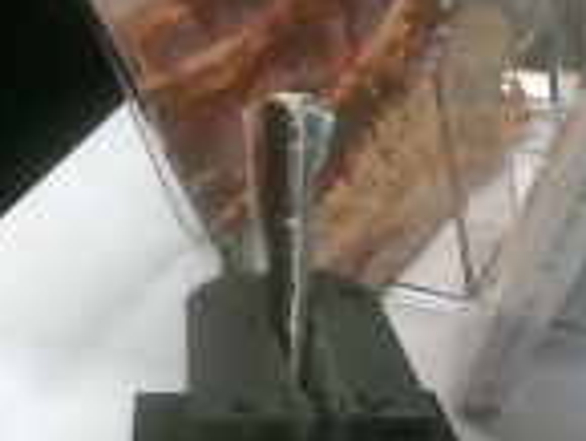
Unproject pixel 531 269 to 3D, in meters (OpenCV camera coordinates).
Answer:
(0.070, 0.015, 0.271)

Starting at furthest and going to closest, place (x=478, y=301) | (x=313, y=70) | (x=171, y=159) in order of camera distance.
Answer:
(x=478, y=301) > (x=313, y=70) > (x=171, y=159)

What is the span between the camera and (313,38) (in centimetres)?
33.9

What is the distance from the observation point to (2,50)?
4.083 feet

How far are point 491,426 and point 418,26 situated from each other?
168 millimetres

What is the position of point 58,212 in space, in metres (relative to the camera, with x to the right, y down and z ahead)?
(-0.140, -0.005, 0.512)

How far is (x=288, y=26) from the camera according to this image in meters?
0.330

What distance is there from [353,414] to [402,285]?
321 mm

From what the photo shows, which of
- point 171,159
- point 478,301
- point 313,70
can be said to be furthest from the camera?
point 478,301

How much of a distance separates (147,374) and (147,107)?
147mm

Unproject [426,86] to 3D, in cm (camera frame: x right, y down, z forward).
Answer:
(5.6, -5.7, 39.2)

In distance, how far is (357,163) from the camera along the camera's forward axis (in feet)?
1.215

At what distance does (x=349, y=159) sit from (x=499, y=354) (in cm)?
10.4

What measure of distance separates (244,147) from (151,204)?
0.603ft

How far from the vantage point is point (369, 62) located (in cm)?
36.4

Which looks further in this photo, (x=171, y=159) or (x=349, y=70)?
(x=349, y=70)

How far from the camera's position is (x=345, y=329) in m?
0.094

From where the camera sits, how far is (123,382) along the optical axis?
1.287ft

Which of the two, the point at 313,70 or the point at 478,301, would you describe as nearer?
the point at 313,70

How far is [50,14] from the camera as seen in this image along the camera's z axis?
1.290 m

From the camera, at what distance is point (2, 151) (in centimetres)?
129.3

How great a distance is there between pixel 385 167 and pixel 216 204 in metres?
0.094
